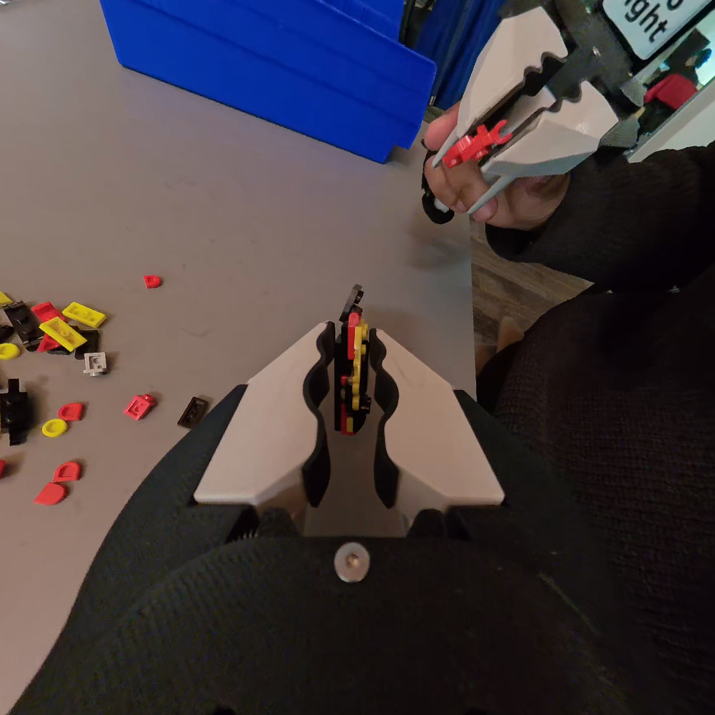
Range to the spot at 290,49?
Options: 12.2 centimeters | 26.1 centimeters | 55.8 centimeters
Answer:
26.1 centimeters
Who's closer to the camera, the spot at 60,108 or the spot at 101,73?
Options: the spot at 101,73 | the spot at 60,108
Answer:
the spot at 60,108
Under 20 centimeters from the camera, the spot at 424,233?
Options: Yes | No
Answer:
No
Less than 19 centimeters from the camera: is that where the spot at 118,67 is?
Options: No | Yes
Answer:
No
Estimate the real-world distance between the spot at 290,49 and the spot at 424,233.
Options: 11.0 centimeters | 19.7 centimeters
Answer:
19.7 centimeters
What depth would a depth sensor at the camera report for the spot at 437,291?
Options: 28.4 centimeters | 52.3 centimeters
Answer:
28.4 centimeters
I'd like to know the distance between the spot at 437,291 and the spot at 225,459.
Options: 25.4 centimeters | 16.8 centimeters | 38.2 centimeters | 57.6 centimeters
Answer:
25.4 centimeters
